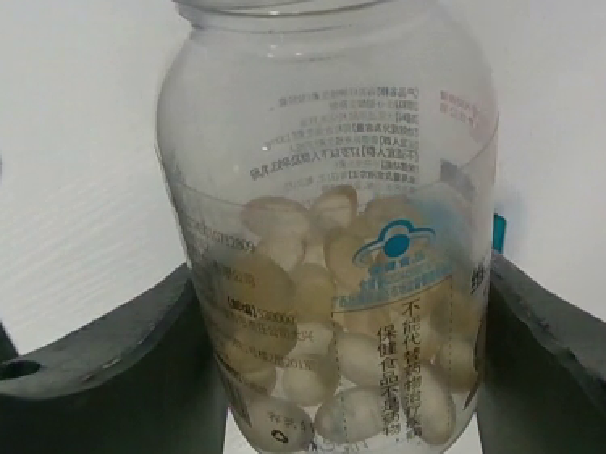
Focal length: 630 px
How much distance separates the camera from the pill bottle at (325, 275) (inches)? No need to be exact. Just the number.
3
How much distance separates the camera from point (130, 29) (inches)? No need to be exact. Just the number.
15
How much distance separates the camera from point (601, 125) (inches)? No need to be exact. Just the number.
16
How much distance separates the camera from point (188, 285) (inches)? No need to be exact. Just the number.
5
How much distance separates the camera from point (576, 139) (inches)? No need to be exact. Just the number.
16
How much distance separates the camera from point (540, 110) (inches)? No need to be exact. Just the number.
16
